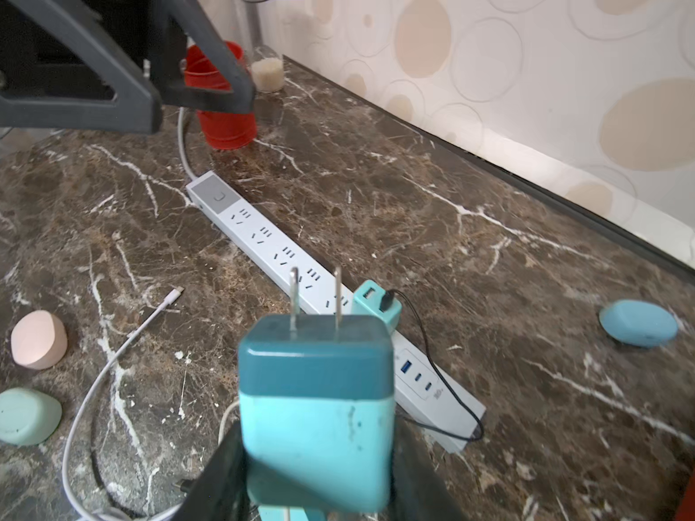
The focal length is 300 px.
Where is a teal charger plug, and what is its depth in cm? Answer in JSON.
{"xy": [370, 293], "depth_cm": 27.1}
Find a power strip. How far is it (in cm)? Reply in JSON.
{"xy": [261, 240], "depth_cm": 36.2}
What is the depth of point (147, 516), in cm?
25.2
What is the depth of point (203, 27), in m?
0.164
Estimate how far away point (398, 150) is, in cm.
49.6
